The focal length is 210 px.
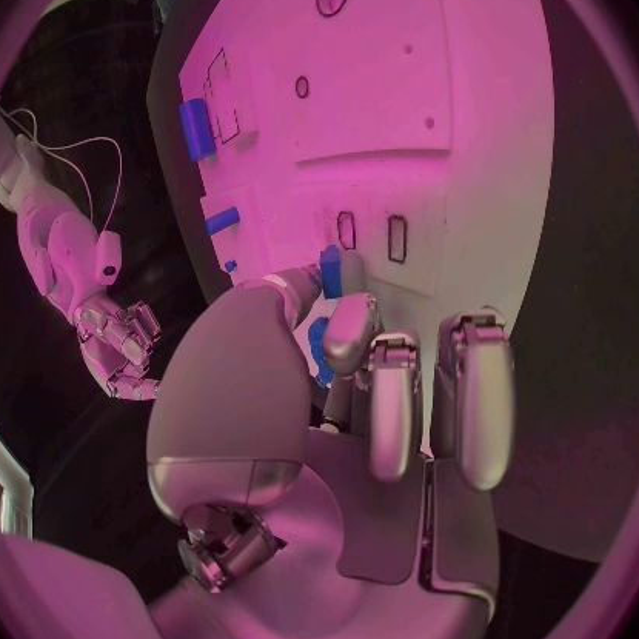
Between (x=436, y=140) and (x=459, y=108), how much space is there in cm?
1.9

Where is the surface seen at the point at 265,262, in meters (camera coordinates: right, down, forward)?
(-0.065, -0.055, 0.245)

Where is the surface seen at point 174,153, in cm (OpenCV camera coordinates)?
(-31.1, -28.5, 33.1)

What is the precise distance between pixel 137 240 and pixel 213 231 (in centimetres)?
82.1

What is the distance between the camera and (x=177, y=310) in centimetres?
89.1

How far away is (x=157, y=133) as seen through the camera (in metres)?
0.35

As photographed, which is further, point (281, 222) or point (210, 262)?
point (210, 262)

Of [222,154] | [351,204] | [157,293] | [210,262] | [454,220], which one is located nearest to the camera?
[454,220]

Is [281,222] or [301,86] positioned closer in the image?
[301,86]

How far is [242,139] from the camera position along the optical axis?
0.16 metres

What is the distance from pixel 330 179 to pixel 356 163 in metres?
0.02

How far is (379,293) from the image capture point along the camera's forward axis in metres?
0.16

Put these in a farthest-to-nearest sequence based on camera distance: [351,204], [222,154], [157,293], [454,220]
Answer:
[157,293] → [222,154] → [351,204] → [454,220]

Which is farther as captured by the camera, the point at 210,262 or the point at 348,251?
the point at 210,262

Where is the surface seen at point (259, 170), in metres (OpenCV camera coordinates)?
(-0.059, -0.118, 0.182)

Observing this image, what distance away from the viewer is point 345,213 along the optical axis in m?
0.14

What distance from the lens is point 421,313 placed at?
0.466 ft

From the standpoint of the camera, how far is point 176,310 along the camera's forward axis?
888mm

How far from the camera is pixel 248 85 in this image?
131mm

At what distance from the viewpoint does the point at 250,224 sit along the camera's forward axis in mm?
222

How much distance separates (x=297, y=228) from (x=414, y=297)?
11.1 cm

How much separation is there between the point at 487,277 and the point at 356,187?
0.301ft
